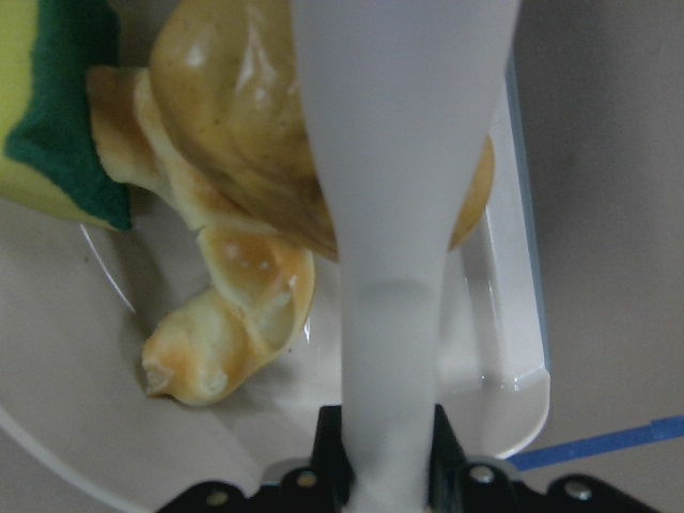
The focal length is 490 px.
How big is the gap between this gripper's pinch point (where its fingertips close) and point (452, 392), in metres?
0.05

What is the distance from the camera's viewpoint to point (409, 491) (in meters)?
0.13

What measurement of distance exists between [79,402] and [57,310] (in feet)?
0.10

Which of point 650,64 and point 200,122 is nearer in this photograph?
point 200,122

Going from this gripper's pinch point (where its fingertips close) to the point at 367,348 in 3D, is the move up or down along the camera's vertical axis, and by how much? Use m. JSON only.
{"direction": "up", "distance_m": 0.035}

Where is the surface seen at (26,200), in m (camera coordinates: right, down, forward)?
(-0.088, -0.014, 0.135)

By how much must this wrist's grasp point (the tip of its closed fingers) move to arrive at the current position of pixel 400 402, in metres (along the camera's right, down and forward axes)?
(0.003, -0.020, -0.028)

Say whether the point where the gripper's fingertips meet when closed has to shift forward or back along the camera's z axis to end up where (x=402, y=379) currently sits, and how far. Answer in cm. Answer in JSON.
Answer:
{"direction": "back", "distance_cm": 2.9}

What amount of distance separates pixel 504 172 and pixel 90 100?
0.13 metres

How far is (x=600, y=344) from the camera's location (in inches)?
7.86

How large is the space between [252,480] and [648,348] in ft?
0.54

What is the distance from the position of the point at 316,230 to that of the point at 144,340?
0.09 meters

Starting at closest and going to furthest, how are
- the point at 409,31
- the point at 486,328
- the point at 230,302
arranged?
the point at 409,31 → the point at 230,302 → the point at 486,328

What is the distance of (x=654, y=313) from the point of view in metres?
0.20

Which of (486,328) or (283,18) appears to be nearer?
(283,18)

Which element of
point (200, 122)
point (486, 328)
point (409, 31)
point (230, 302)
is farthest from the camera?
point (486, 328)

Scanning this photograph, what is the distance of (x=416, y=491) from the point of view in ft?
0.44

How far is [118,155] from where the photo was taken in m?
0.14

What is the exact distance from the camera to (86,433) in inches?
5.98

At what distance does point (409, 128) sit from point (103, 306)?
121 mm

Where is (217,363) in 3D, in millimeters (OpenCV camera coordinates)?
(-44, 37, 164)

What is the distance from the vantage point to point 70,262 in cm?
16.1

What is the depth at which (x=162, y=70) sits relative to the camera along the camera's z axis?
11.9 cm

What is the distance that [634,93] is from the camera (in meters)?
0.17

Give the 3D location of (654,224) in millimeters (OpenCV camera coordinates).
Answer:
(115, -11, 185)

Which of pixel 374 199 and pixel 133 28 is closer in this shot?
pixel 374 199

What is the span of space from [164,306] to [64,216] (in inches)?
1.94
